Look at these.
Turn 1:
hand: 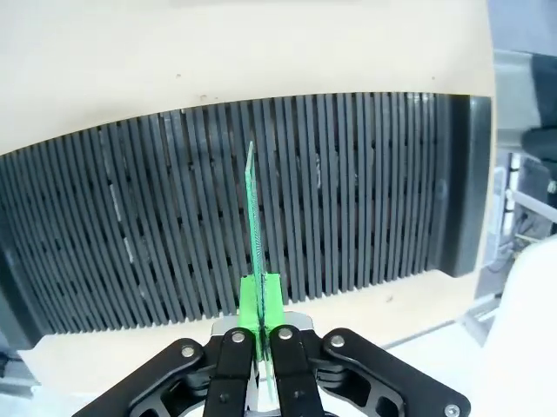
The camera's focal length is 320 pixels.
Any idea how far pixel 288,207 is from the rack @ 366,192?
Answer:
Just about 66 mm.
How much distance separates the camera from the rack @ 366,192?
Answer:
Roughly 253 mm.
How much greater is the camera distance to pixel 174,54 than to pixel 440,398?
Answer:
Pixel 174,54 is farther by 138 mm.
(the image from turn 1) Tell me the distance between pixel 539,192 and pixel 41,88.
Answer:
Somewhere around 2004 mm.
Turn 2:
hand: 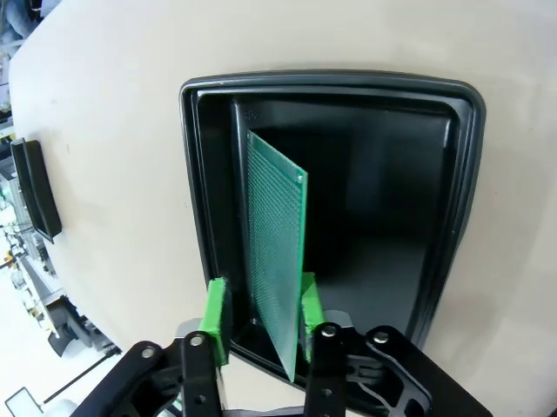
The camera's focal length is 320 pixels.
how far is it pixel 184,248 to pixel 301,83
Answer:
approx 182 mm
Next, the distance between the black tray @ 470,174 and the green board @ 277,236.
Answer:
Approximately 90 mm.
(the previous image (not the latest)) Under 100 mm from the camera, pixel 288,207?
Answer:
no
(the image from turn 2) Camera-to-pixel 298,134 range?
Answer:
Close to 156 mm.
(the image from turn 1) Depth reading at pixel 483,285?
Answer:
1555 mm from the camera.
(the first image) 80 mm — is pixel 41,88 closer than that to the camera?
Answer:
no
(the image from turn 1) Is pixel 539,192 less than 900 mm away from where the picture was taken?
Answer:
no
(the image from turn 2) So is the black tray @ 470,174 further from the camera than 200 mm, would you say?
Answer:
no
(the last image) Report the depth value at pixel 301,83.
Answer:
I'd say 115 mm.
